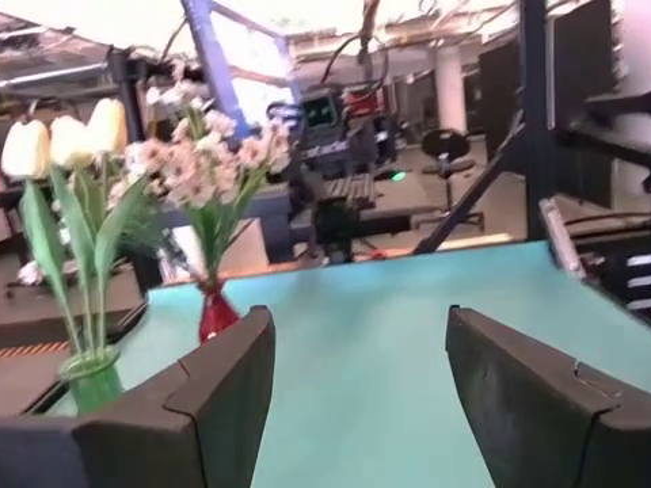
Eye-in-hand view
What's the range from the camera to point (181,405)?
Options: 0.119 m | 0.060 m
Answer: 0.060 m
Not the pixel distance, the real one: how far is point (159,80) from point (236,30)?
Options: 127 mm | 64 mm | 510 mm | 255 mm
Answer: 255 mm
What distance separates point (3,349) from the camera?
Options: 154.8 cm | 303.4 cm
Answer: 303.4 cm
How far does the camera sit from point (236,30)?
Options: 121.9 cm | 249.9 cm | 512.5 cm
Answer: 121.9 cm
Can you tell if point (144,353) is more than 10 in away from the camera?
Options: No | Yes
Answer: Yes
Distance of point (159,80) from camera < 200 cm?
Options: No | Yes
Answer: Yes
